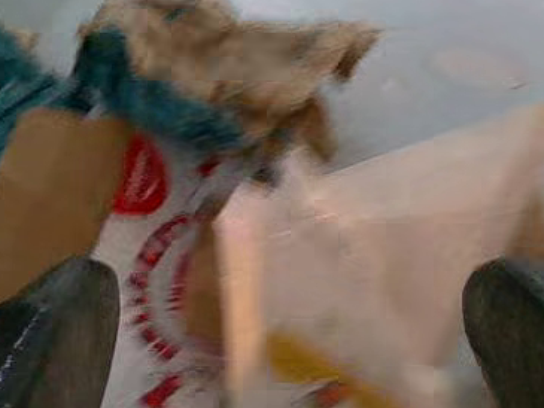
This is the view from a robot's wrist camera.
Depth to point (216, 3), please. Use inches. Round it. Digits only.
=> 10
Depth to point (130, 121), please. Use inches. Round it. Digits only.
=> 8
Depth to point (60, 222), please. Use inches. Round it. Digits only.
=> 7
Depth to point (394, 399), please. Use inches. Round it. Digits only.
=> 4
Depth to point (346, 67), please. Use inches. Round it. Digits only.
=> 8
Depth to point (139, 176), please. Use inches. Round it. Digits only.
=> 8
